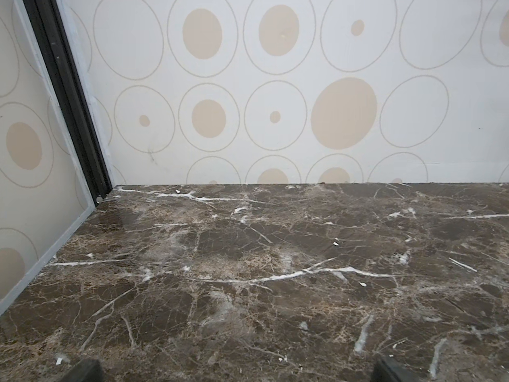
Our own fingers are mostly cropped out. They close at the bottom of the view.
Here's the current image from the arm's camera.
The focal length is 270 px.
* **the marble approach depth from the fingertips:** 14.4 cm
* **the marble lateral offset from jaws:** right by 0.2 cm
